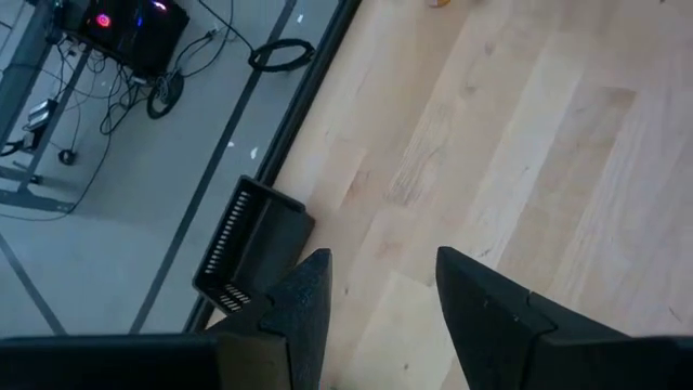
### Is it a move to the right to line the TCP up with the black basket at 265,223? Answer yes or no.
no

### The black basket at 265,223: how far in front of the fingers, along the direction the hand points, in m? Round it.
0.33

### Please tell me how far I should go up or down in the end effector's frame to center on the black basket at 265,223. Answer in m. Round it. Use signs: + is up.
-0.14

